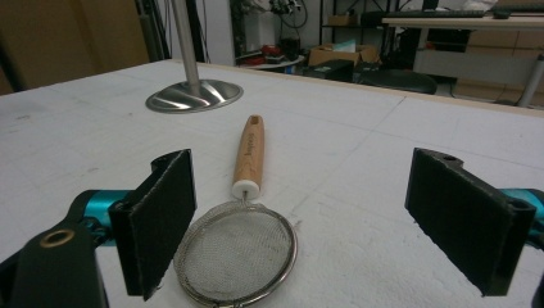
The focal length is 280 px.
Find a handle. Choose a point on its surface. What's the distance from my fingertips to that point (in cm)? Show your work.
Where the fingertips would meet: at (293, 169), depth ≈ 11.2 cm
Handle: at (249, 154), depth ≈ 22.9 cm
Forward = object depth - fingertip depth = 22.9 - 11.2 = 11.7 cm
Right of the fingertips ≈ -2.7 cm
Down from the fingertips ≈ -0.6 cm
Total distance = √(forward² + right² + down²) = √(11.7² + (-2.7)² + (-0.6)²) = 12.0 cm
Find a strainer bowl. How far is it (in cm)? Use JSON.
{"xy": [238, 261], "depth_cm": 16.0}
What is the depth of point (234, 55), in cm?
297.3
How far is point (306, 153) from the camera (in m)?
0.264
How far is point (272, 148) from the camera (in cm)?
27.5
